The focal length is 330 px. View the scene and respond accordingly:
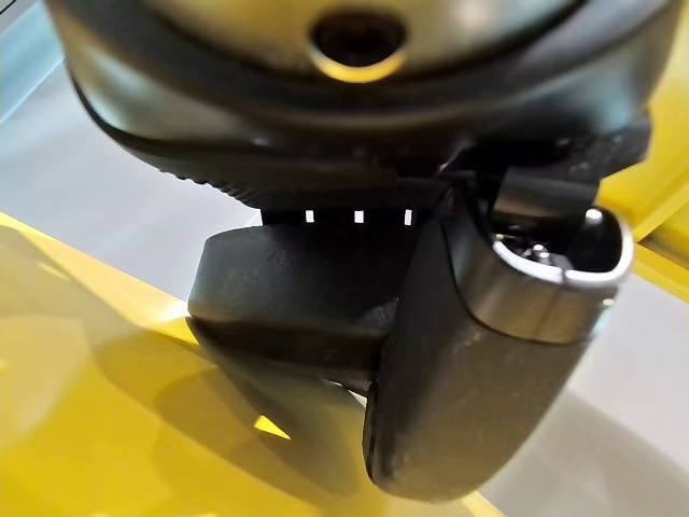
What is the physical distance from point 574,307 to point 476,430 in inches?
1.28

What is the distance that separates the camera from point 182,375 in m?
0.08

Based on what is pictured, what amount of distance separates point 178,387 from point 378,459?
0.05 meters

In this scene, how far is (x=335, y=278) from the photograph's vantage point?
79 mm

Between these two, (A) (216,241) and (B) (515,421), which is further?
(A) (216,241)

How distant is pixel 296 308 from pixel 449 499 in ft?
0.20

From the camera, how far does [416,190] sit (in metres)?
0.07

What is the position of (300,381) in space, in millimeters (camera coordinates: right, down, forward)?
(-18, 33, 97)

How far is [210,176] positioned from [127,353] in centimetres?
4.6

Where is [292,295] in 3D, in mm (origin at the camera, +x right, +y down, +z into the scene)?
(-17, 6, 81)

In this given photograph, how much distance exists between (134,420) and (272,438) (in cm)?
3.0

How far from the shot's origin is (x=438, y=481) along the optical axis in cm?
7.6

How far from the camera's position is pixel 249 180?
2.44 inches

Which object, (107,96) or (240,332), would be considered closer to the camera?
(107,96)

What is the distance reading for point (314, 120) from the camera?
5.1cm

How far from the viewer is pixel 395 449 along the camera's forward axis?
72 mm

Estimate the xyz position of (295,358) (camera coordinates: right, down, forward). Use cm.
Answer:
(-1.7, 2.2, 8.3)

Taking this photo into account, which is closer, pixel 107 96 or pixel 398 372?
pixel 107 96

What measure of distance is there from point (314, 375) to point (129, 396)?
0.04 metres

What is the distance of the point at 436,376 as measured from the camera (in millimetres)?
63

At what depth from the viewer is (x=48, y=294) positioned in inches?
2.93
